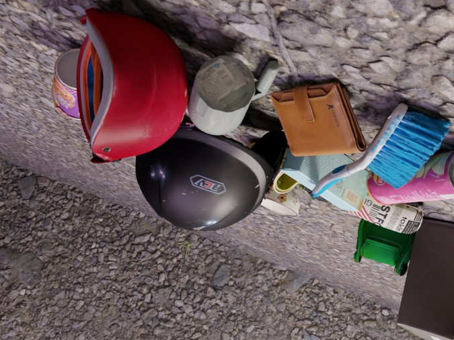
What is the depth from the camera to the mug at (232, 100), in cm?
84.5
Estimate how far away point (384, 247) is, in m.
1.304
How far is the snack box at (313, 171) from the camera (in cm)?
108.1
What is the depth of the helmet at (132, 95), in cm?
87.7
